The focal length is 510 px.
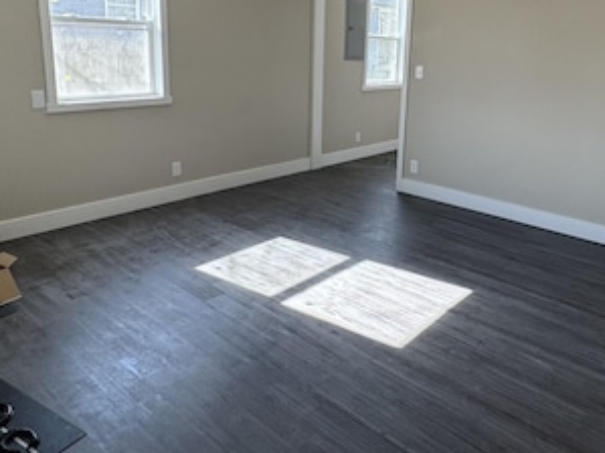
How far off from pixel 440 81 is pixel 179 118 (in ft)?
8.04

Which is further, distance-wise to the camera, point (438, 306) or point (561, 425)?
point (438, 306)

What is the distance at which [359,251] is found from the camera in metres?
3.79

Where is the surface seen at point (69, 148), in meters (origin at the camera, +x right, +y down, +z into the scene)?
(-1.75, -0.64, 4.17)

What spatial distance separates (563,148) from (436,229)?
4.12ft

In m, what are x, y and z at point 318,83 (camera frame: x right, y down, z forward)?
(0.22, -1.66, 5.69)

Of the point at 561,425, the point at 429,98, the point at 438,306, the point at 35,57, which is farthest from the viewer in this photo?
the point at 429,98

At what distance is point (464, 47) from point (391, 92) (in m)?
2.36

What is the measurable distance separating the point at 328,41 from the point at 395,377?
4247mm

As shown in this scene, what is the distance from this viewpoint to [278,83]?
5.37m

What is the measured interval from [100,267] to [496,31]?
359 centimetres

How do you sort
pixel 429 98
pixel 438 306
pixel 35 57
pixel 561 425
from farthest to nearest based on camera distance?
pixel 429 98
pixel 35 57
pixel 438 306
pixel 561 425

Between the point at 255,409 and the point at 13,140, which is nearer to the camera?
the point at 255,409

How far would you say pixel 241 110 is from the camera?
16.9ft

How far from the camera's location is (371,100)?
254 inches

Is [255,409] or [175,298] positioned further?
[175,298]

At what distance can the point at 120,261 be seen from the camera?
3675 millimetres

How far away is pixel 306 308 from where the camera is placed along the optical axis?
3028 mm

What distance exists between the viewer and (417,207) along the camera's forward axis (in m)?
4.79

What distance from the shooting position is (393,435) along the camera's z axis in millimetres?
2112

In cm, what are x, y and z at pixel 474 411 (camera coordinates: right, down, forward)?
(75, 77, 222)

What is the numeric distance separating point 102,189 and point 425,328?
2.95 metres

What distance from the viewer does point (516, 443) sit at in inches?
80.7
